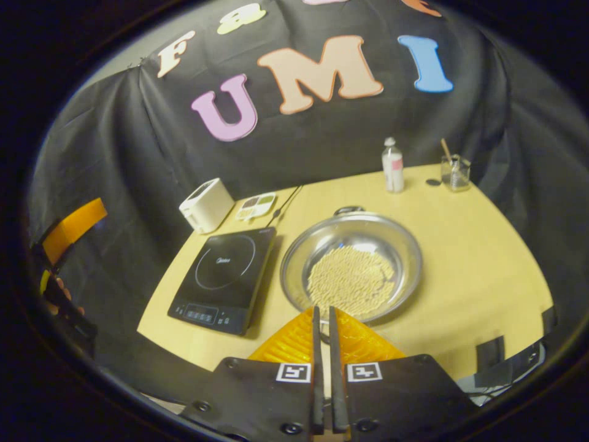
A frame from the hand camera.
How much distance separates the camera from the spot at (453, 190)?
In this image, the depth of the spot at (453, 190) is roughly 47.3 centimeters.

Does the spot at (276, 288) or the spot at (192, 256) sit farther from the camera?
As for the spot at (276, 288) and the spot at (192, 256), the farther away is the spot at (192, 256).

Compute the depth of the spot at (254, 326) in camera coordinates.
Along the camera's viewing axis, the spot at (254, 326) is 36.7 centimeters out.

